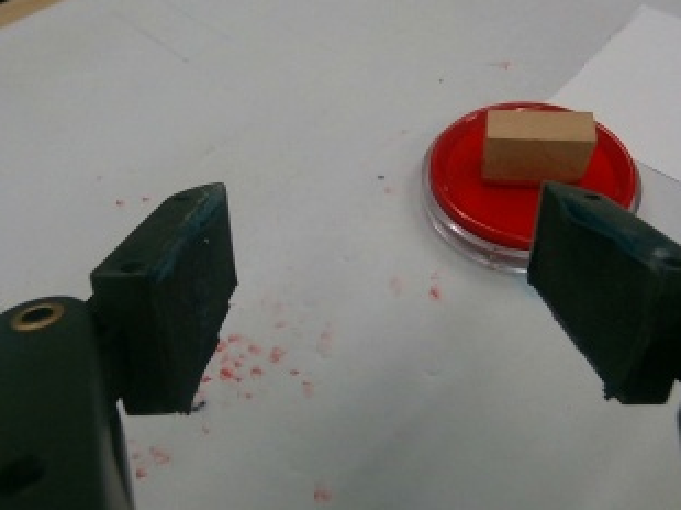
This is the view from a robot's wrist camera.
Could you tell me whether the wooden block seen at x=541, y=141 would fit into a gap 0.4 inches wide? no
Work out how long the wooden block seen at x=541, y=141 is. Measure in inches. 1.4 inches
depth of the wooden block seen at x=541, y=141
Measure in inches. 6.4 inches
